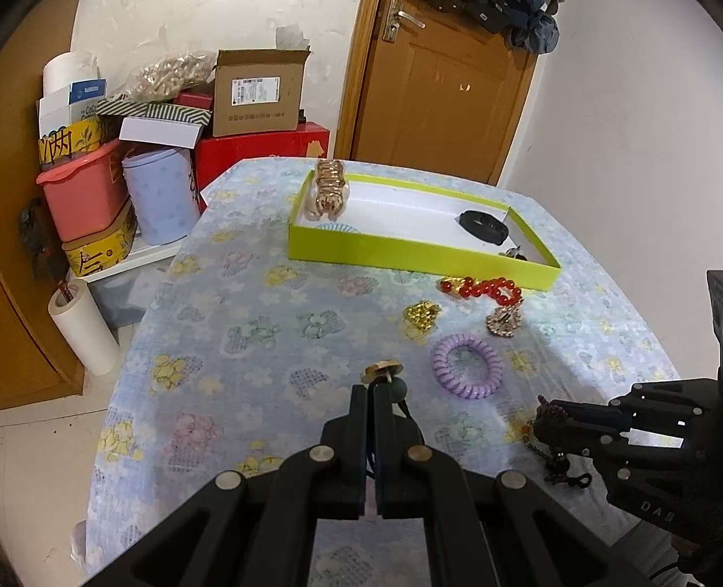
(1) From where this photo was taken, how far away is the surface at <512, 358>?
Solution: 8.3 inches
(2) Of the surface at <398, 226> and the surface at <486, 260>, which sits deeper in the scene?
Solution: the surface at <398, 226>
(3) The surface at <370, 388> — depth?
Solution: 4.9 inches
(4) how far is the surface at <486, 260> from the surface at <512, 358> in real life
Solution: 3.9 inches
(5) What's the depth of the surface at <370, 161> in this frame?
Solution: 42.6 inches
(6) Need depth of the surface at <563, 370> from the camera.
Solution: 8.2 inches
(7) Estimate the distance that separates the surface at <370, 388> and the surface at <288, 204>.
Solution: 11.1 inches
